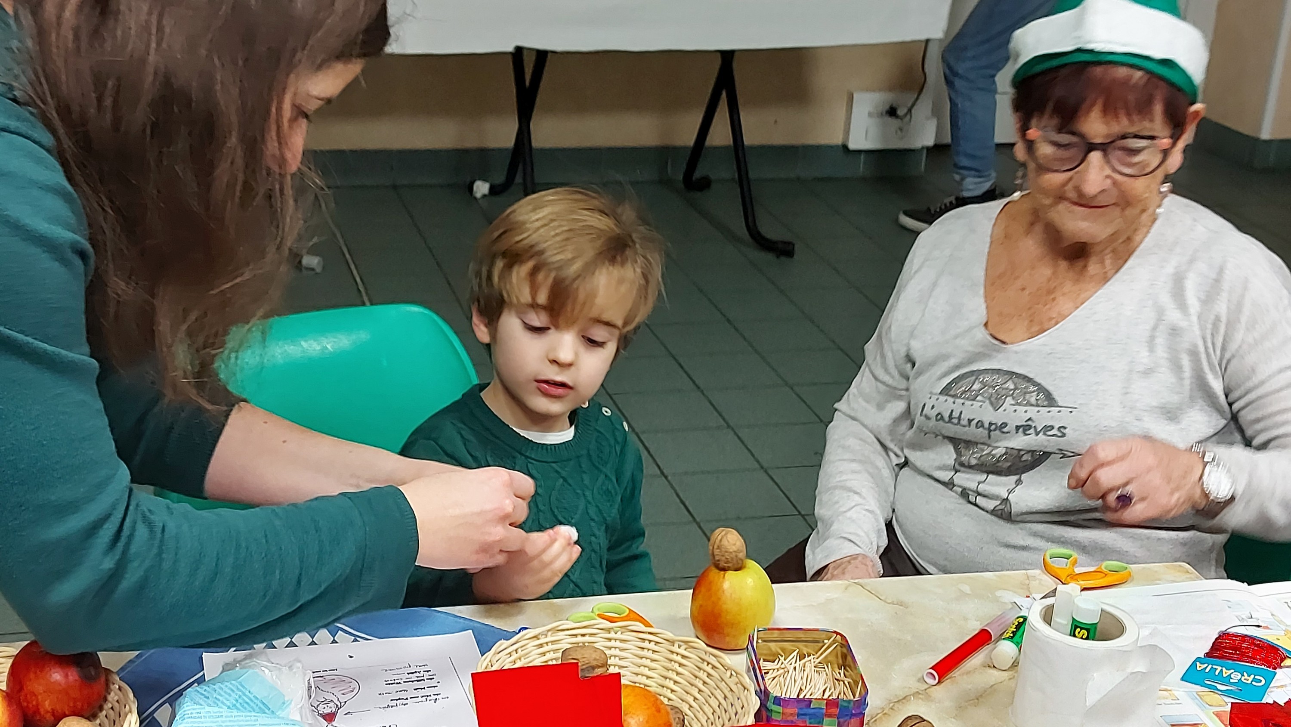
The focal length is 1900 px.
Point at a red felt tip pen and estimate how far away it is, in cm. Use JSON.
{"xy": [971, 646], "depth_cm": 160.0}
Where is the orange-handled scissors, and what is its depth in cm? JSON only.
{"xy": [609, 615], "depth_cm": 161.8}
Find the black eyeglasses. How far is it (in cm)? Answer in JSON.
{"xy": [1113, 151], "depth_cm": 189.0}
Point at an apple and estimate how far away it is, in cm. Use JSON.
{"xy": [730, 594], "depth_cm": 159.0}
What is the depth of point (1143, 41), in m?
1.85
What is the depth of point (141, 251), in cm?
137.0
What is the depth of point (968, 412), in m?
1.96
